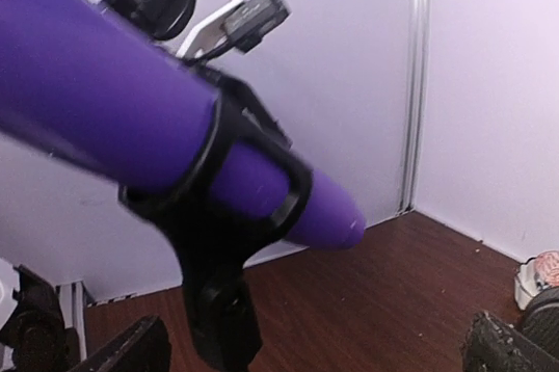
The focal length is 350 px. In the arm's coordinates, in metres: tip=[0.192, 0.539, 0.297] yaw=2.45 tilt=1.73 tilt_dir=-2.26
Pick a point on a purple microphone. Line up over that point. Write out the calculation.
Purple microphone: at (69, 80)
Where the gripper would land: below the picture
Gap right in the picture ~ -0.052 m
Gap up in the picture ~ -0.012 m, ignoring height (the point only appears above the landing spot because of the viewpoint)
Picture right, in the arm's axes = (cos(yaw), sin(yaw)) = (cos(2.45), sin(2.45)) = (-0.770, 0.638)
Picture up, in the arm's axes = (-sin(yaw), cos(yaw)) = (-0.638, -0.770)
Move = gap right * picture right + gap up * picture up = -0.052 * (-0.770, 0.638) + (-0.012) * (-0.638, -0.770) = (0.048, -0.024) m
New position = tip + move = (0.192, 0.539) + (0.048, -0.024) = (0.240, 0.515) m
Distance to move = sqrt(0.048**2 + (-0.024)**2) = 0.054 m
Already lined up (within 0.02 m)? 0.054 >= 0.02, so no
